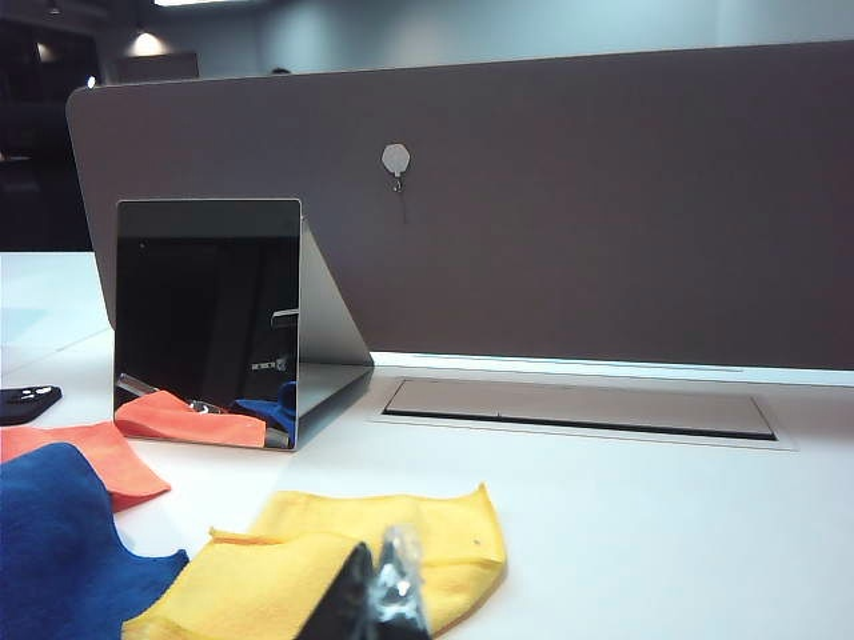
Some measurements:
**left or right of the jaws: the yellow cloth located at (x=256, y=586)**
left

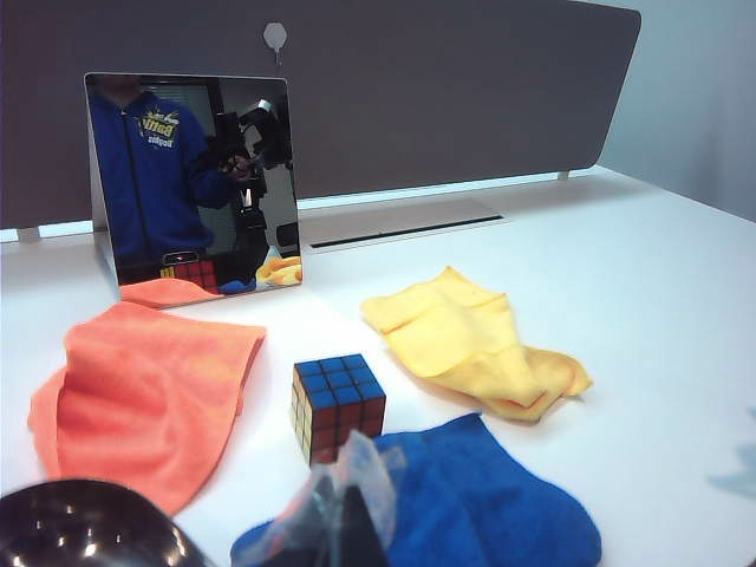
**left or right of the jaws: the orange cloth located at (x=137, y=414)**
left

